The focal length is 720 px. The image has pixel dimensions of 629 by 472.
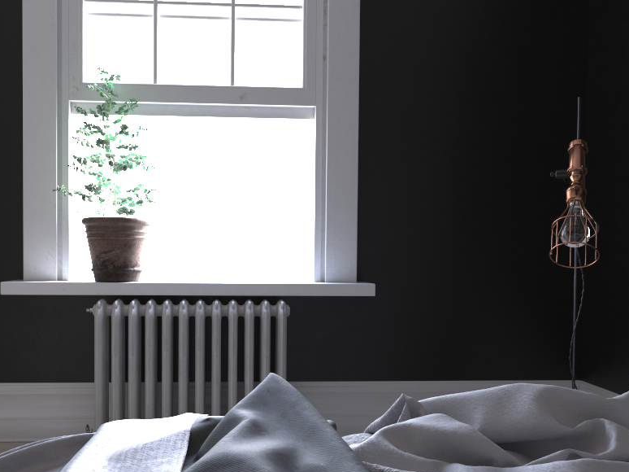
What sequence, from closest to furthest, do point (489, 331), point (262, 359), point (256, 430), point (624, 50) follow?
1. point (256, 430)
2. point (262, 359)
3. point (624, 50)
4. point (489, 331)

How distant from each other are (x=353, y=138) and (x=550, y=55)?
131 cm

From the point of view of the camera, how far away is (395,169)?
4.26 m

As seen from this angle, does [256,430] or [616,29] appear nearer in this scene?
[256,430]

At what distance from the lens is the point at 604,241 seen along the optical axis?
416cm

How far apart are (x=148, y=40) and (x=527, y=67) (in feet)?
7.23

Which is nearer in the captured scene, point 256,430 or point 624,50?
point 256,430

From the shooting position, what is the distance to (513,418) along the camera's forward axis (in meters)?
1.43

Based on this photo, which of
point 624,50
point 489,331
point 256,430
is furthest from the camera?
point 489,331

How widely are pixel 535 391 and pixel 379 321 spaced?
278 centimetres

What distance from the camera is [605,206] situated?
4168 mm

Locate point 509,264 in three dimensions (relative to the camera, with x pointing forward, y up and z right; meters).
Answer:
(4.33, -0.17, 1.15)

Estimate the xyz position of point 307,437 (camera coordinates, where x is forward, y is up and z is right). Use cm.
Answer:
(127, -36, -1)

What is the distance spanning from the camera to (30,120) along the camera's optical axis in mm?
3873

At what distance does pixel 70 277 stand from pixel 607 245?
3006 millimetres

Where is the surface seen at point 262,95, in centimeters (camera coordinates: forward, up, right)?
(406, 78, -29)

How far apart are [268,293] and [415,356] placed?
101 centimetres

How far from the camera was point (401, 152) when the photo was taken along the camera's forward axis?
4.27 m

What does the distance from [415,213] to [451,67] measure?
878 mm

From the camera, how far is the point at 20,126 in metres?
4.00

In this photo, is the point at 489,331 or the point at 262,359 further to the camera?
the point at 489,331

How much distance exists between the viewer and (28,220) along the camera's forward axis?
386cm

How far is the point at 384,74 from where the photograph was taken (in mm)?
4263
